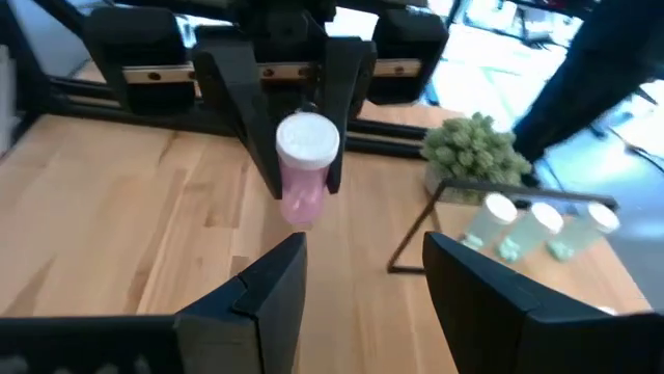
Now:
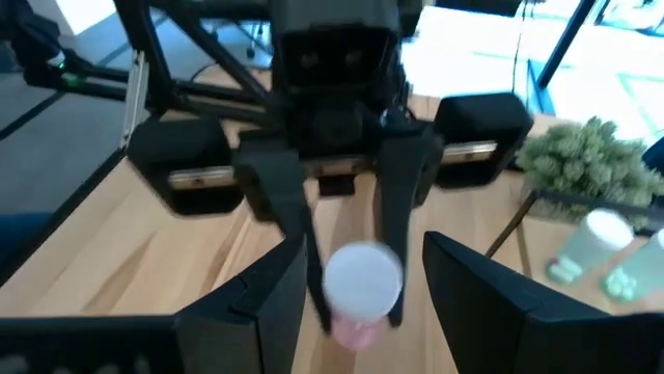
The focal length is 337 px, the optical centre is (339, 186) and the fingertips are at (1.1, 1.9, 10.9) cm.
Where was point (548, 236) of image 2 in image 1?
[455, 217]
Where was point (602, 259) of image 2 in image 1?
[497, 232]
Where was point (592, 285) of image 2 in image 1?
[491, 252]
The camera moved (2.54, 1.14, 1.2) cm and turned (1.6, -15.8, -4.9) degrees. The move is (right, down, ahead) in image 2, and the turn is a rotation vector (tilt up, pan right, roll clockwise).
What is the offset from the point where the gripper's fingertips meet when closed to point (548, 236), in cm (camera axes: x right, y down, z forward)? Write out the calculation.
In image 1: (455, 217)
Lens distortion: small
Without the rotation = (455, 217) rotated by (-1.6, 15.8, 4.9) degrees = (569, 248)
Disparity in x = 569 - 548 = 21 px
Pixels from centre = 569 - 339 = 230 px
Depth = (focal length × move right - pixels from centre × move ahead) / disparity = (337 × 2.54 - 230 × 1.2) / 21 = (855.98 - 276) / 21 = 579.98 / 21 = 27.6 cm
Right of the camera ≈ 17.3 cm
Down from the camera ≈ 4.1 cm
Offset = (right, down, depth) - fingertips = (17.3, 4.1, 27.6) - (1.1, 1.9, 10.9) = (16.2, 2.2, 16.7) cm
Between the fingers? no
